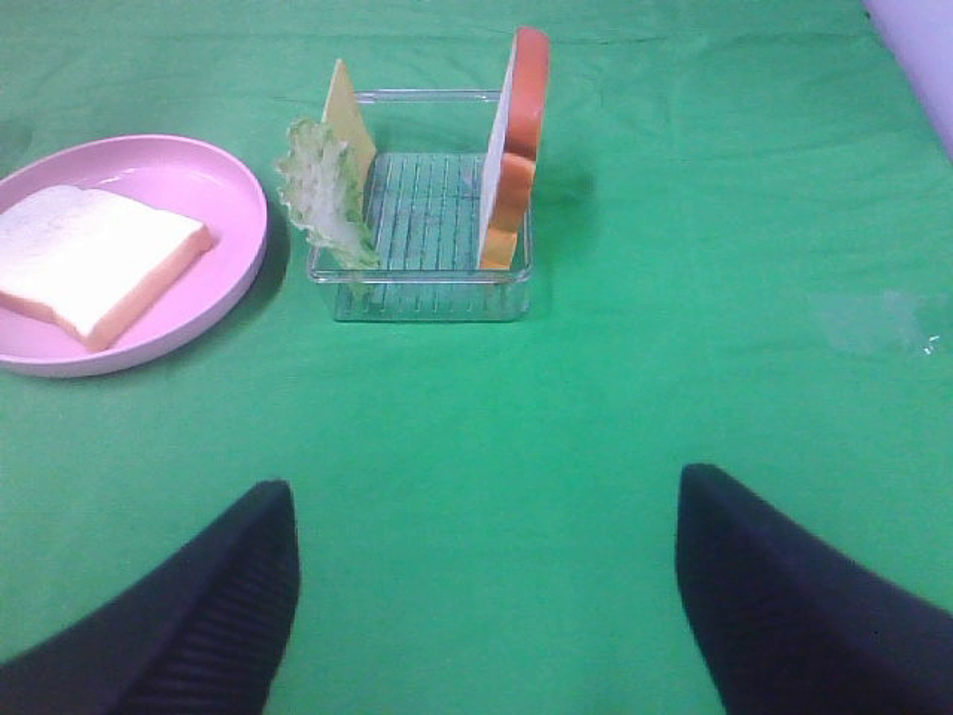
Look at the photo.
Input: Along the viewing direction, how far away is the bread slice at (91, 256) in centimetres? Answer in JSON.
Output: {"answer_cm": 46.7}
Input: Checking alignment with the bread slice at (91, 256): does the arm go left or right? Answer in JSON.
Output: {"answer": "left"}
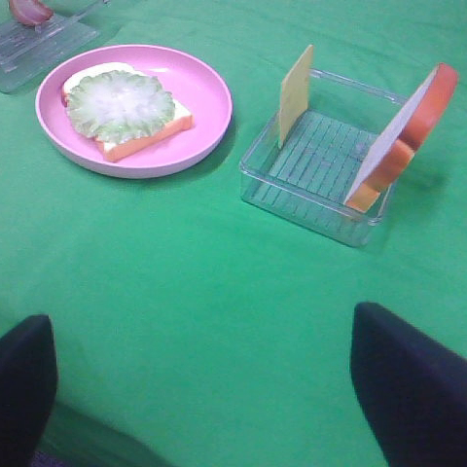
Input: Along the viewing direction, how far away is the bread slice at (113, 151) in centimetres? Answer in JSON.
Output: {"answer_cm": 48.0}
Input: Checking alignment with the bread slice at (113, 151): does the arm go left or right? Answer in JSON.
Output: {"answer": "left"}
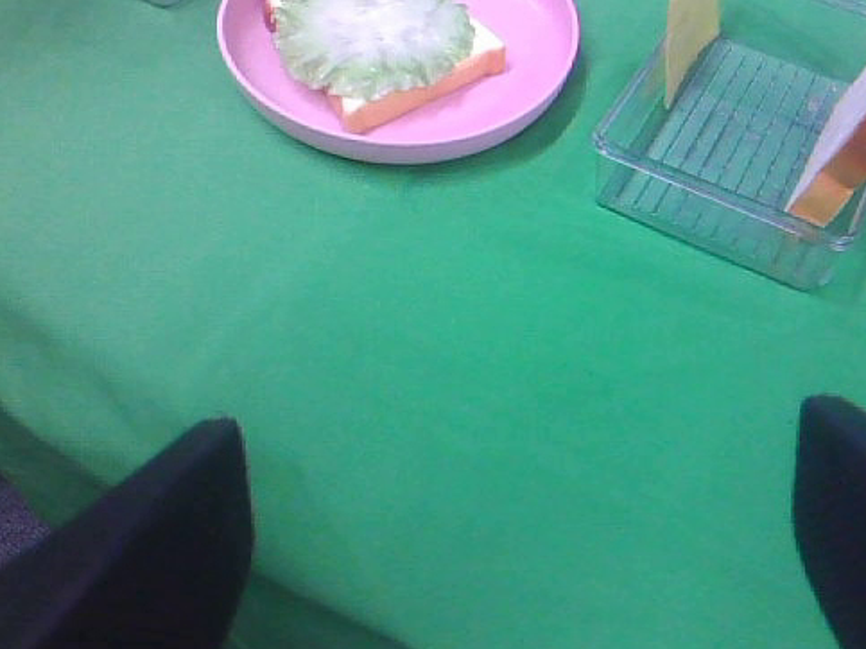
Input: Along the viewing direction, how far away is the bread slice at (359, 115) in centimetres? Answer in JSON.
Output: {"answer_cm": 48.0}
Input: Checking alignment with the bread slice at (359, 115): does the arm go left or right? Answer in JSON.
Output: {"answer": "left"}
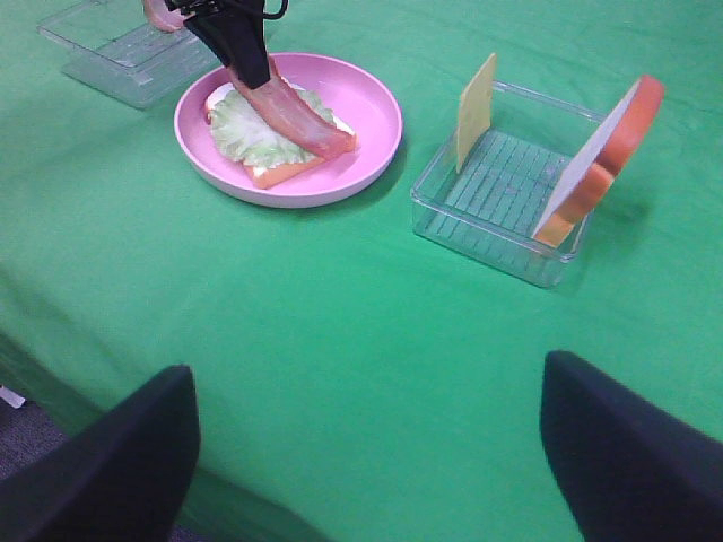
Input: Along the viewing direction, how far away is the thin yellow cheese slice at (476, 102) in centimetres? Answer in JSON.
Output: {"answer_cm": 51.6}
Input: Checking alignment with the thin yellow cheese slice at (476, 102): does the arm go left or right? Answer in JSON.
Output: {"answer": "right"}
